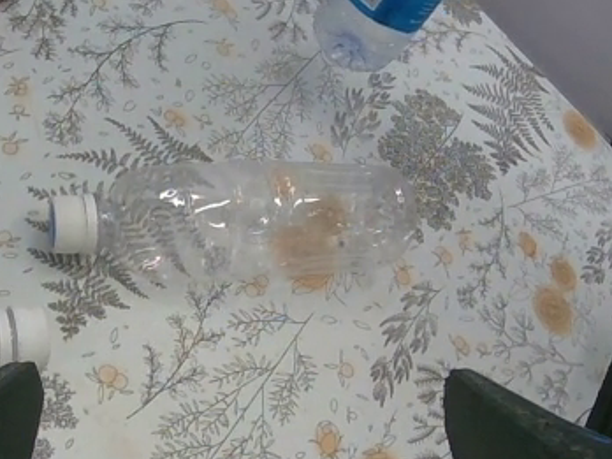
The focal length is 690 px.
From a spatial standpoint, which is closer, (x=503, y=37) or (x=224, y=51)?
(x=224, y=51)

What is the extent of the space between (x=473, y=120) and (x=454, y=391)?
489mm

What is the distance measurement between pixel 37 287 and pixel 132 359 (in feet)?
0.204

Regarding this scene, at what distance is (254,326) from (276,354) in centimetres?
2.1

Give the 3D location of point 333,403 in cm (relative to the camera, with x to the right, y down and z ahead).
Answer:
(1.6, 10.4, 40.6)

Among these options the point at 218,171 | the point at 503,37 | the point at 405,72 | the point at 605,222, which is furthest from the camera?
the point at 503,37

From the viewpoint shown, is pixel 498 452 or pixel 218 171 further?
pixel 218 171

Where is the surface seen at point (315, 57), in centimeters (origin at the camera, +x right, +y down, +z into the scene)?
(0.6, -12.9, 54.0)

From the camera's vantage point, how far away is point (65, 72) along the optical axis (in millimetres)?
420

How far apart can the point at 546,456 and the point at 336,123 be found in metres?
0.433

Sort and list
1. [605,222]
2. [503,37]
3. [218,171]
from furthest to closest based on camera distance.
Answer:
[503,37] → [605,222] → [218,171]

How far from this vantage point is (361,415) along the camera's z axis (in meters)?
0.413

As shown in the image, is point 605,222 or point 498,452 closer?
point 498,452

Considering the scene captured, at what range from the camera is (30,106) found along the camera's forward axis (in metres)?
0.397

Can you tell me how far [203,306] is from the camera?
1.288 feet

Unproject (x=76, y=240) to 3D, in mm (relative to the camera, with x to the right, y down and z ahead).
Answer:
(-116, 5, 341)

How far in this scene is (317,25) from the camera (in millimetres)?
472

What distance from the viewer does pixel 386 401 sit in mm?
426

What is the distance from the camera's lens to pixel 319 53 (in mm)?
544

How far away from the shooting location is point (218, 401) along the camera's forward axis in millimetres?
370

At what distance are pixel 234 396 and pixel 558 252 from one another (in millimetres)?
327

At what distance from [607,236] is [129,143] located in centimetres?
42.8

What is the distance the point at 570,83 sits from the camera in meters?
0.744
